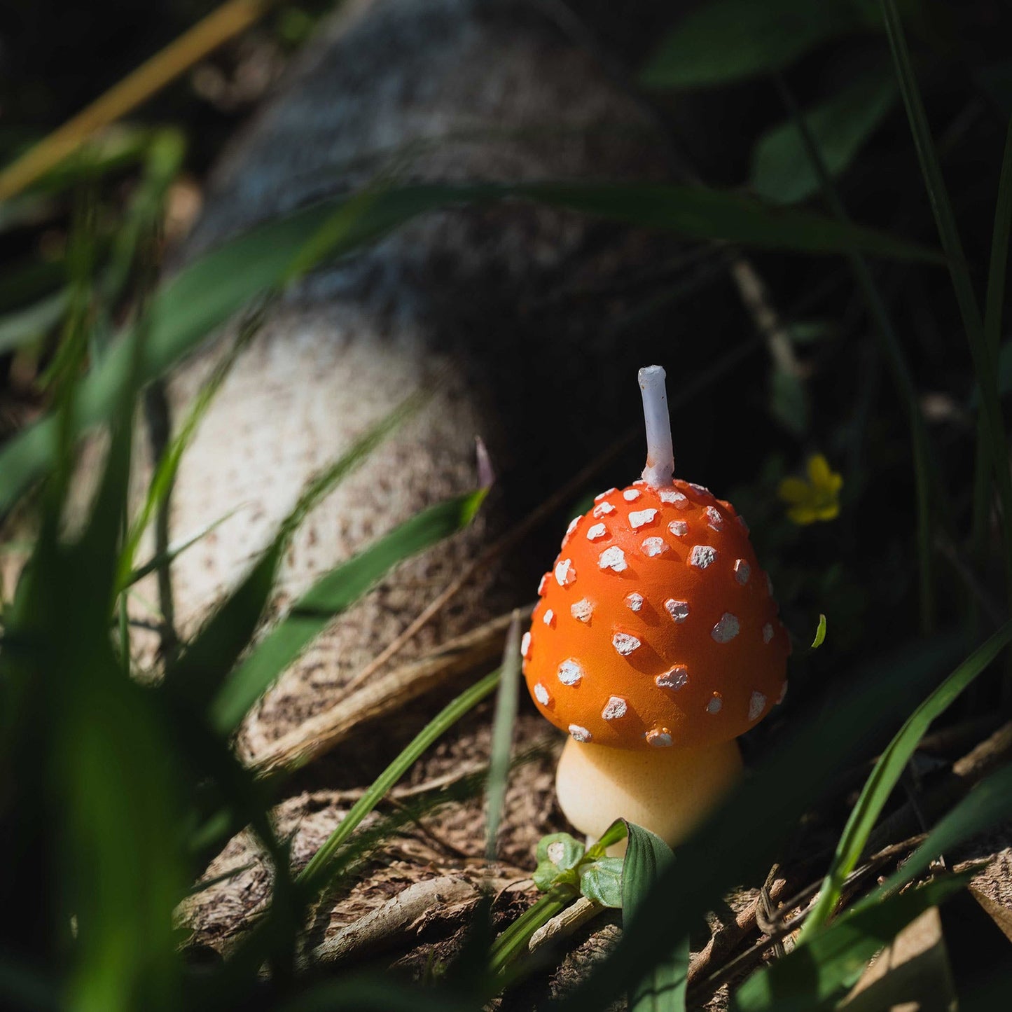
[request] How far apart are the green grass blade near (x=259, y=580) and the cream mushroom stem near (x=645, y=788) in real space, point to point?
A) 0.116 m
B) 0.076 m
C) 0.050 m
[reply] B
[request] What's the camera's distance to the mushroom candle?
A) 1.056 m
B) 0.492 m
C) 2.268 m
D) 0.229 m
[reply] D
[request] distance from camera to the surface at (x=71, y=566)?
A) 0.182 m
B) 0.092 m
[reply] A
